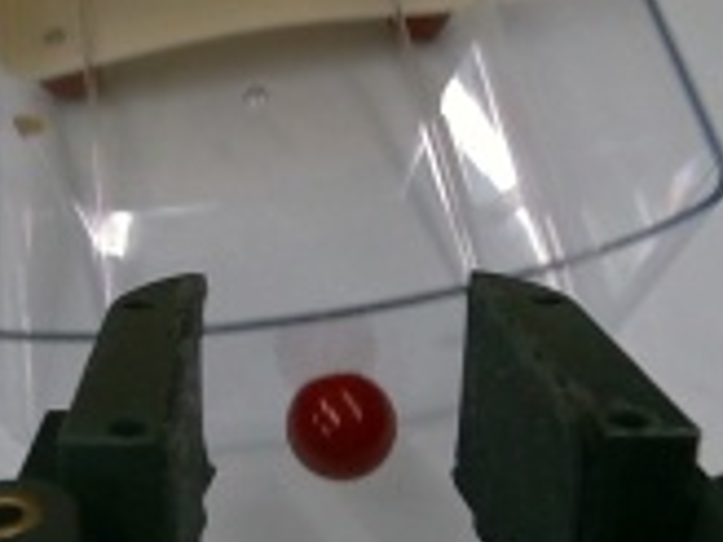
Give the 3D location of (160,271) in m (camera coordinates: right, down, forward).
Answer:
(-0.045, 0.000, 0.209)

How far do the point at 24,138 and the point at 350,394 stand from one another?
0.438ft

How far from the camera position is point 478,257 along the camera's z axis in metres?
0.212

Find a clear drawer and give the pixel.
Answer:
(315, 174)

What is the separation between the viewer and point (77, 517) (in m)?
0.067

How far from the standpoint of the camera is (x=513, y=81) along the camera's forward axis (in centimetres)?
24.9

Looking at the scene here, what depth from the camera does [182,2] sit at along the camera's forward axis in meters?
0.243

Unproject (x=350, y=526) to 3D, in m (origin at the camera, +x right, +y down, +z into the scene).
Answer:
(-0.002, 0.046, 0.172)

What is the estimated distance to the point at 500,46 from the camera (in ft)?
0.848

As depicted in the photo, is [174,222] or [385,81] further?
[385,81]

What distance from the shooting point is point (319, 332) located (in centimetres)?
13.2

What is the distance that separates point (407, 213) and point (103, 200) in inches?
2.80

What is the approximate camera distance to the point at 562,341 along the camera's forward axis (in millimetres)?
87

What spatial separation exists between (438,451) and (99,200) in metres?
0.100

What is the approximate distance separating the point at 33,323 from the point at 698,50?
0.592 ft

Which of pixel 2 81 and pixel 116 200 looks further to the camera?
pixel 2 81

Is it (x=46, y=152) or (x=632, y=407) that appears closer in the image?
(x=632, y=407)

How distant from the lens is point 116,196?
223mm
